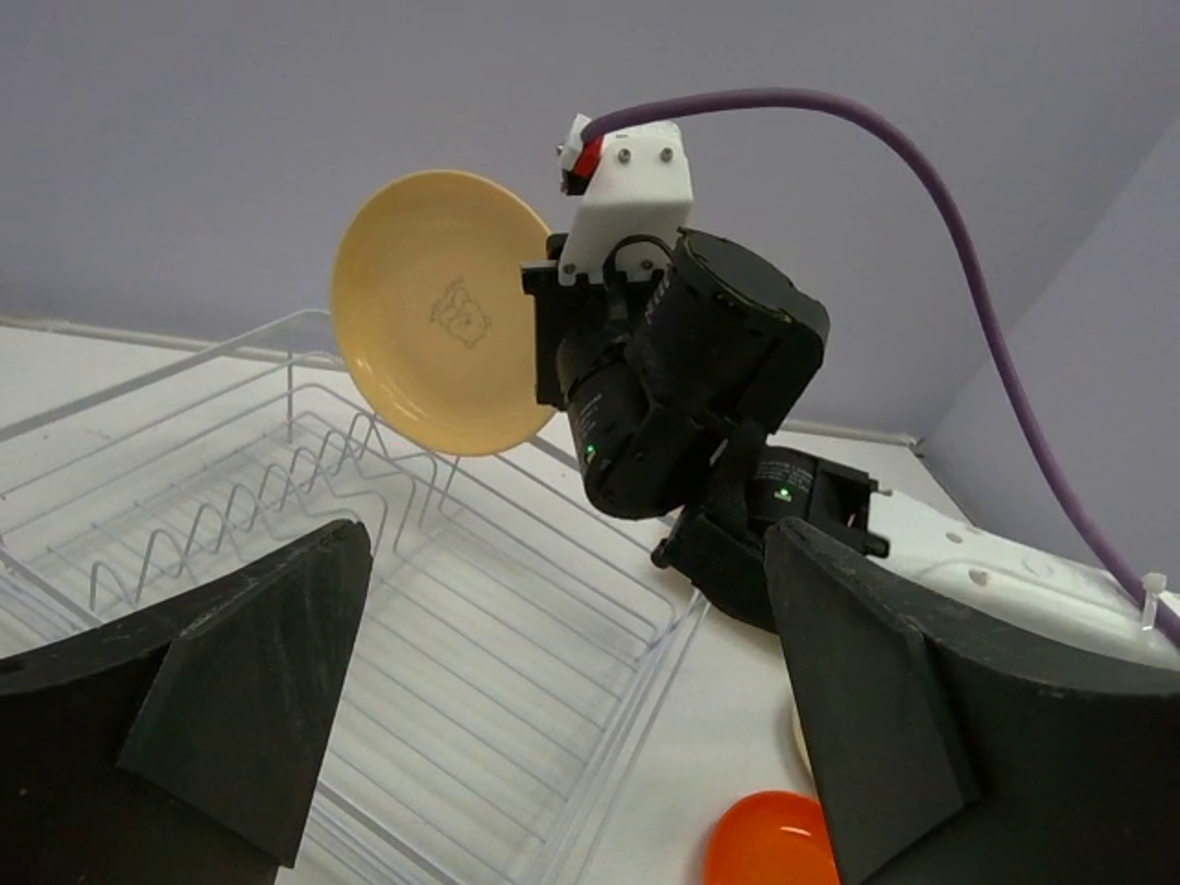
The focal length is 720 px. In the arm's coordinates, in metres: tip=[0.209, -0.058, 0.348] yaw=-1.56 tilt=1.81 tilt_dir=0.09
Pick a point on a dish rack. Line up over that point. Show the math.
Dish rack: pixel (522, 644)
Spot straight below the gripper: below the image
Gap right in the image: about 0.064 m
Gap up in the image: about 0.246 m
Image right, in the arm's axes = (cos(yaw), sin(yaw)) = (cos(-1.56), sin(-1.56)) = (0.011, -1.000)
Image up, in the arm's axes = (-sin(yaw), cos(yaw)) = (1.000, 0.011)
Move = gap right * image right + gap up * image up = 0.064 * (0.011, -1.000) + 0.246 * (1.000, 0.011) = (0.247, -0.061) m
Goal = tip + move = (0.209, -0.058) + (0.247, -0.061) = (0.456, -0.119) m
Distance to move = sqrt(0.247^2 + (-0.061)^2) = 0.254 m
Lined up already (within 0.02 m)? 0.254 >= 0.02, so no
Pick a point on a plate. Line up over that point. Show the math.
Plate: pixel (432, 308)
Spot straight below the gripper: below the image
Gap right in the image: about -0.065 m
Gap up in the image: about 0.376 m
Image right, in the arm's axes = (cos(yaw), sin(yaw)) = (cos(-1.56), sin(-1.56)) = (0.011, -1.000)
Image up, in the arm's axes = (-sin(yaw), cos(yaw)) = (1.000, 0.011)
Move = gap right * image right + gap up * image up = -0.065 * (0.011, -1.000) + 0.376 * (1.000, 0.011) = (0.375, 0.069) m
Goal = tip + move = (0.209, -0.058) + (0.375, 0.069) = (0.584, 0.011) m
Distance to move = sqrt(0.375^2 + 0.069^2) = 0.381 m
Lined up already (within 0.02 m)? 0.381 >= 0.02, so no
